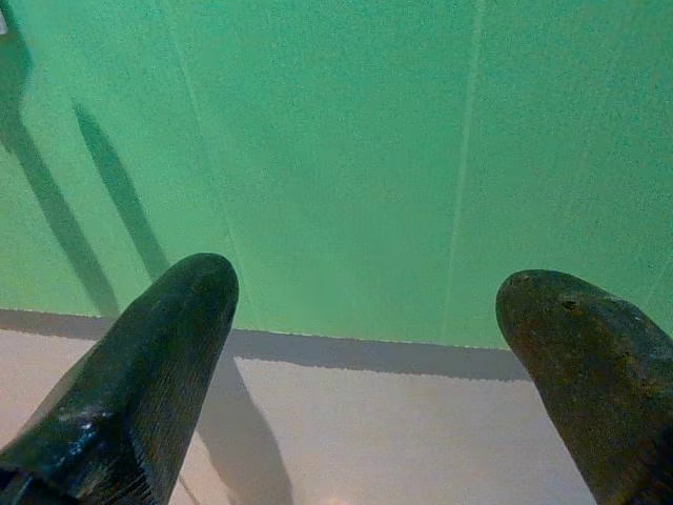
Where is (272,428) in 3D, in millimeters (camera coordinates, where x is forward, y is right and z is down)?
(390, -57, 164)

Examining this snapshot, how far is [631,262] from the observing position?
0.639 ft

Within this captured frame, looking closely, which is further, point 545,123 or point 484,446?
point 484,446

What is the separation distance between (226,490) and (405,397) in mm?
330

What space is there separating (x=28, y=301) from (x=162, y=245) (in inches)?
5.36

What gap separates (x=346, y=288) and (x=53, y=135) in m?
0.164

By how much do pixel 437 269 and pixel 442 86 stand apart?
91 millimetres

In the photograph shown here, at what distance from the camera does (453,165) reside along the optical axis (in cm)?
18.0

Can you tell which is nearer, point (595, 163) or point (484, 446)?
point (595, 163)

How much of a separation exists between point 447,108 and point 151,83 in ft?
0.403

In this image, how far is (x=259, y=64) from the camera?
0.550 ft

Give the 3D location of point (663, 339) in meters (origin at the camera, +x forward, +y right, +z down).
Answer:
(0.067, 0.051, 0.014)

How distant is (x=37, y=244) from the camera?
258mm

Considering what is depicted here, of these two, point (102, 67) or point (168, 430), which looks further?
point (102, 67)

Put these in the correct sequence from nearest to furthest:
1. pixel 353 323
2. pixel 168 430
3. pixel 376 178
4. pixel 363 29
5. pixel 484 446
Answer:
pixel 168 430 < pixel 363 29 < pixel 376 178 < pixel 353 323 < pixel 484 446

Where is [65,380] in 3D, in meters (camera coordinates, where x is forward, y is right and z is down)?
(0.062, -0.039, 0.019)

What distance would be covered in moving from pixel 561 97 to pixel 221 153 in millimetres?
141

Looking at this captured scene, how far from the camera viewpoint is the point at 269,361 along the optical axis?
0.315m

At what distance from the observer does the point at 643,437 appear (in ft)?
0.199

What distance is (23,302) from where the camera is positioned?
0.982 feet

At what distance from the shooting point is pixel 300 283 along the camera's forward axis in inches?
9.37

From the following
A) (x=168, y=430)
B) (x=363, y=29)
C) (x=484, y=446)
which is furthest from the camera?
(x=484, y=446)

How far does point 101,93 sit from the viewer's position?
0.611 feet
